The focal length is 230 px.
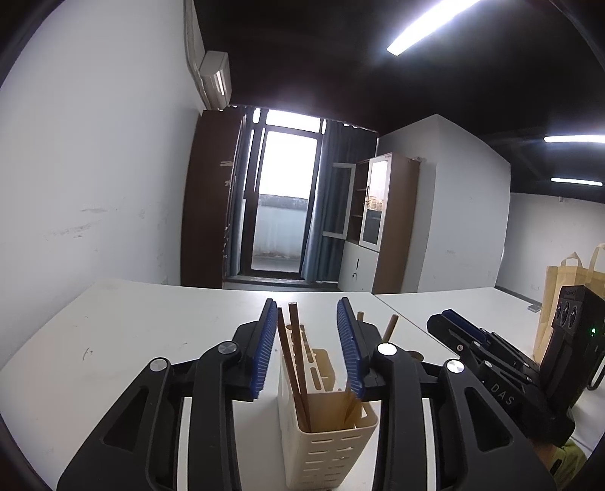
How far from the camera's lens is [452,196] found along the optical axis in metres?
2.08

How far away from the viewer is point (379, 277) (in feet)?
7.75

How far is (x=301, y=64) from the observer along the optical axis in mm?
1972

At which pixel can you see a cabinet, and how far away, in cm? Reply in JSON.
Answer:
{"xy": [385, 204], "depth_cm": 224.7}

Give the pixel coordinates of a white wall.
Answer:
[94,189]

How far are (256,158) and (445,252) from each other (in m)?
2.67

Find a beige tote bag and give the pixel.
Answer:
(550,303)

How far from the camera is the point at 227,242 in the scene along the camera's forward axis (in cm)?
247.1

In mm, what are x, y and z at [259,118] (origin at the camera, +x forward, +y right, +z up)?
(2882, -664, 1856)

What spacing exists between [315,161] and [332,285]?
1.79m

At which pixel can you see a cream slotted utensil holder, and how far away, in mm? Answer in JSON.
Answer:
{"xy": [325, 441], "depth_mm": 149}

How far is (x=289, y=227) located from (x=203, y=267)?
5.017 ft

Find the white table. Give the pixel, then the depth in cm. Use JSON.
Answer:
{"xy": [132, 339], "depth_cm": 40.6}

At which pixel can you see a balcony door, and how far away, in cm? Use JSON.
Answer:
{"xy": [283, 204], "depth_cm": 324.8}

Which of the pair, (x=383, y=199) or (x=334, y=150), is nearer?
(x=383, y=199)

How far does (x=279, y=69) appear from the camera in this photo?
81.58 inches

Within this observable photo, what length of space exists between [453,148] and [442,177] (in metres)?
0.40

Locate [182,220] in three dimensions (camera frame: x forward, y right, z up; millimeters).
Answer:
(1963, -1167, 273)

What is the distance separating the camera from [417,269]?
224.1 cm

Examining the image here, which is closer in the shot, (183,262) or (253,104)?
(183,262)

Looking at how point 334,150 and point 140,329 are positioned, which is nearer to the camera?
point 140,329

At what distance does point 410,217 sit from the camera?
2.31 meters

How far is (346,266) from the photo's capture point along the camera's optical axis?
296.4 cm
